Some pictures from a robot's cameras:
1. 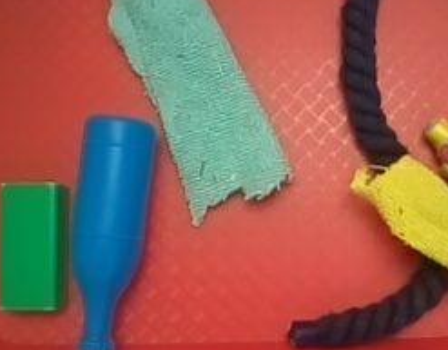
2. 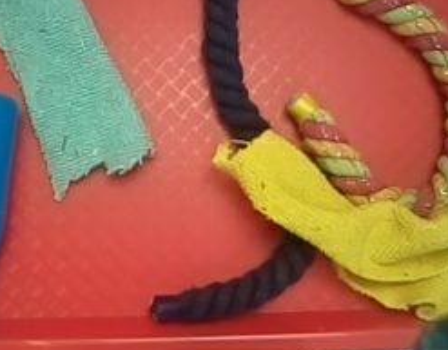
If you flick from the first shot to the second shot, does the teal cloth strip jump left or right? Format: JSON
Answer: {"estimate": "left"}
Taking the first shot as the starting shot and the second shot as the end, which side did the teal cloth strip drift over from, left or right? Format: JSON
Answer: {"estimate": "right"}
